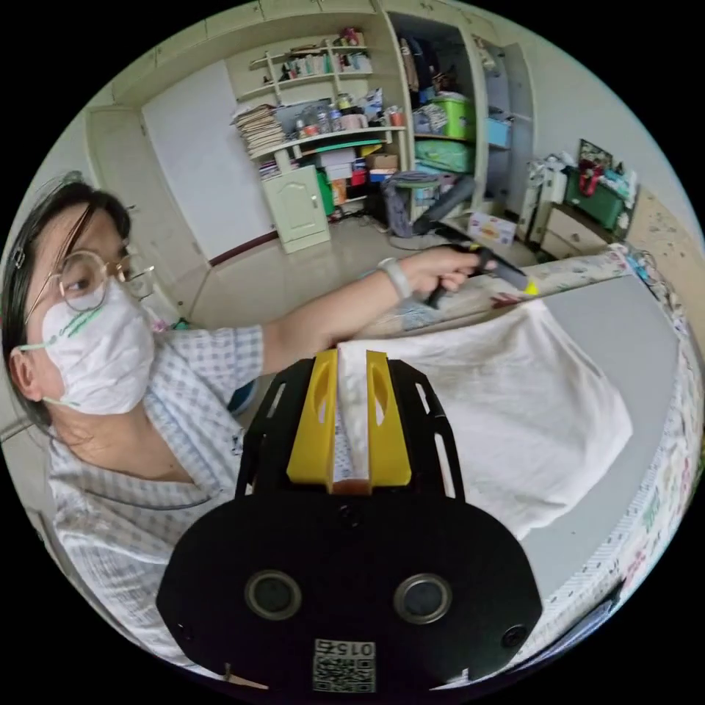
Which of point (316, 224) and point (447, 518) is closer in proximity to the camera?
point (447, 518)

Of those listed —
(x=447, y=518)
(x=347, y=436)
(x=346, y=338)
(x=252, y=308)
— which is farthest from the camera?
(x=252, y=308)

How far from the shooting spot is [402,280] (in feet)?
0.90

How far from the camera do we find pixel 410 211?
1552mm

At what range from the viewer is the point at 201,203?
4.621ft

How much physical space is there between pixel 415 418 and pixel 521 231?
211.3cm

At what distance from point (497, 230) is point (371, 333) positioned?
5.866 feet

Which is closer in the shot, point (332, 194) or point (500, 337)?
point (500, 337)

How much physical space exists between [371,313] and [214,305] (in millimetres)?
1728

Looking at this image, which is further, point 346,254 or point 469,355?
point 346,254

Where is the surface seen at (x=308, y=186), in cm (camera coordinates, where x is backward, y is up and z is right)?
(-129.2, 135.7, -35.7)

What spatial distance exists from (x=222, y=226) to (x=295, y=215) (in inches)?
39.07

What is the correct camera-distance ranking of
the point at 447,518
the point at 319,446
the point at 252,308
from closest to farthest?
1. the point at 447,518
2. the point at 319,446
3. the point at 252,308

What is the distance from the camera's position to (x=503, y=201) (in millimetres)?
1571

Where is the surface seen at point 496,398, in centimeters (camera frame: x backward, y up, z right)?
(-23.6, -5.4, 19.1)

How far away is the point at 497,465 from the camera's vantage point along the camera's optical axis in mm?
194

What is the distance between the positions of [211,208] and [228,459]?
2466mm

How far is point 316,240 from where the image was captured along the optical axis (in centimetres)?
168.4

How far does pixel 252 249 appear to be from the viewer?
1.97m

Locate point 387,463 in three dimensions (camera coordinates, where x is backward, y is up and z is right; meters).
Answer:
(-0.063, -0.035, 0.011)

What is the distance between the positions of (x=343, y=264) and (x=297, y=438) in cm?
152.6

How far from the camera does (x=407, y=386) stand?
9.2cm

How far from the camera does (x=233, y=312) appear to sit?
1.36 metres
